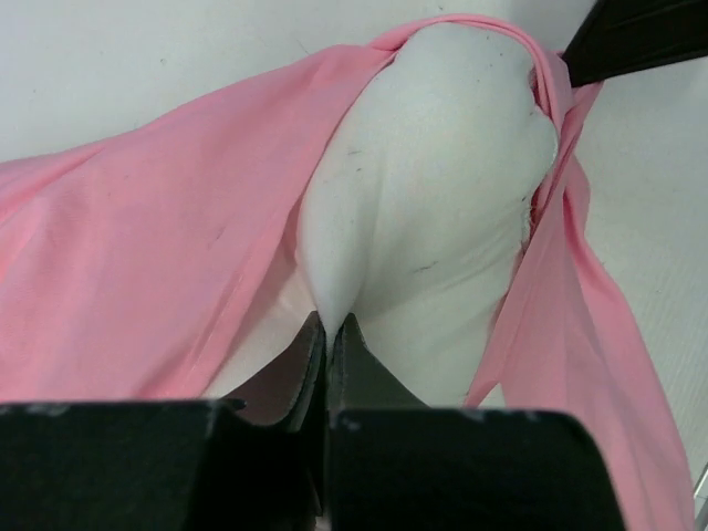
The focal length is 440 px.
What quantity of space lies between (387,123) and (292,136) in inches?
6.37

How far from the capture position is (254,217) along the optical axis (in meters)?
0.326

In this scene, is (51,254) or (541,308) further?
(51,254)

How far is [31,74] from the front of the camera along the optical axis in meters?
0.351

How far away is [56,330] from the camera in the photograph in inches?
13.28

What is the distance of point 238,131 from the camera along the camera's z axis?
31.9 cm

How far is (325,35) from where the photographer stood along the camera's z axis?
0.313 metres

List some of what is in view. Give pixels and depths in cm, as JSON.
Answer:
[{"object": "plump plain white pillow", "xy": [431, 199], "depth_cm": 15.7}, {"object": "thin pink satin-like pillowcase", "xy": [144, 254], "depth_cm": 33.4}]

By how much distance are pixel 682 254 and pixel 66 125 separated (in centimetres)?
47.4

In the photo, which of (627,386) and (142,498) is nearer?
(142,498)

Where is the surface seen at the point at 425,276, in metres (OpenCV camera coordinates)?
(0.027, 0.002, 0.162)

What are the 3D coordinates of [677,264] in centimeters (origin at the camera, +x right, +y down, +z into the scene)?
(22.2, -0.4, 29.3)

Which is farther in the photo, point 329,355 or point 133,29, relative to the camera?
point 133,29

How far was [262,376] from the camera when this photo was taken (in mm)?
90

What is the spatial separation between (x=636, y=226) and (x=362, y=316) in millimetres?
242

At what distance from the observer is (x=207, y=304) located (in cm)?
32.2

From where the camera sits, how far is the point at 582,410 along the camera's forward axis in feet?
0.881

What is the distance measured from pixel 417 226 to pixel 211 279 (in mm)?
212
